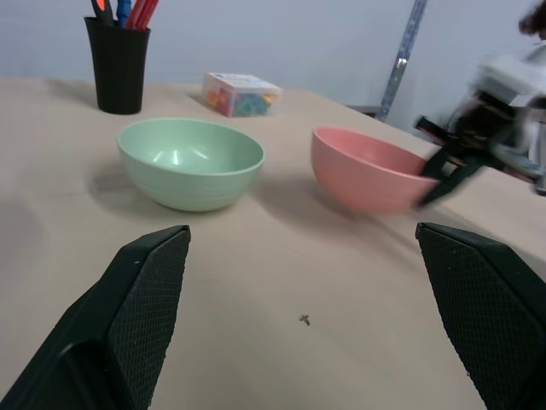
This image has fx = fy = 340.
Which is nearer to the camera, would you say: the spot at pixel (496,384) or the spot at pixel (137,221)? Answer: spot at pixel (496,384)
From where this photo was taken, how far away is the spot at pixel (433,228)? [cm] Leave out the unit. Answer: 9.6
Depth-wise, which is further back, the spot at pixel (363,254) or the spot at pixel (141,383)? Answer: spot at pixel (363,254)
